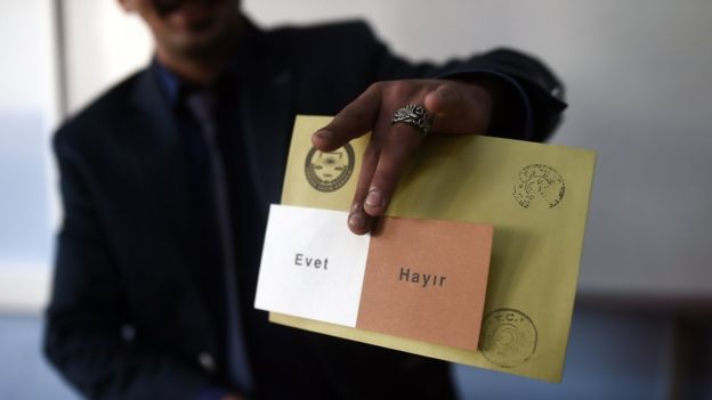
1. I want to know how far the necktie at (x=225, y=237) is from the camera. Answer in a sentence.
From the viewpoint of this photo, the necktie at (x=225, y=237) is 87 cm away.
